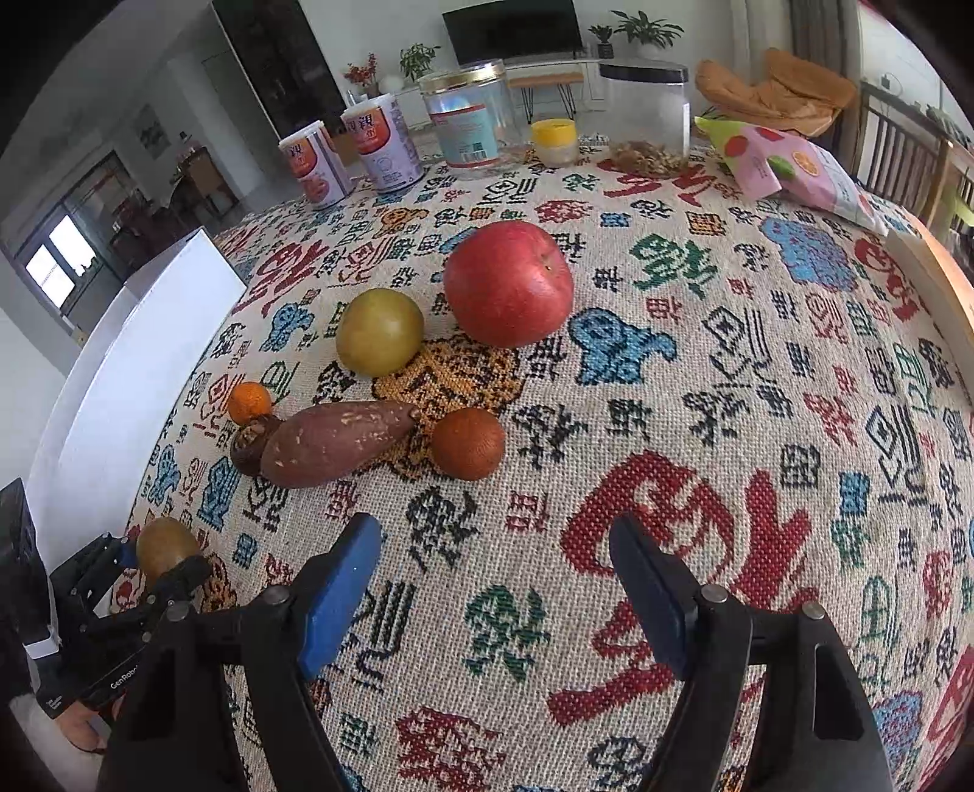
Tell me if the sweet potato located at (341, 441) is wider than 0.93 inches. yes
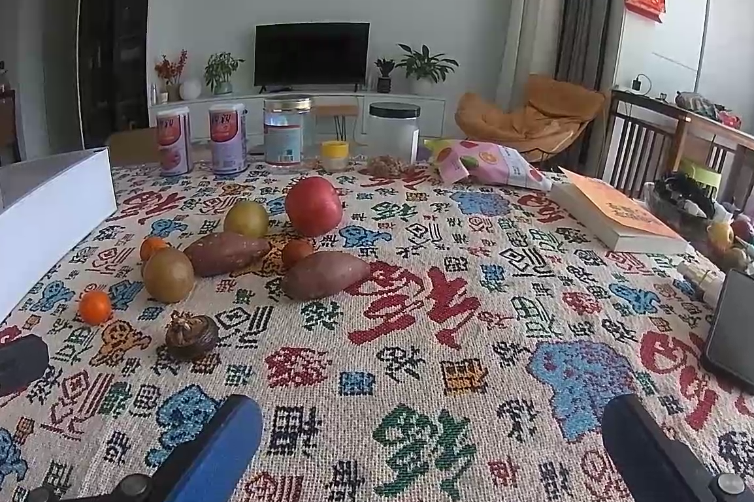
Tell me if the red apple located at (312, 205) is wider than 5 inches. no
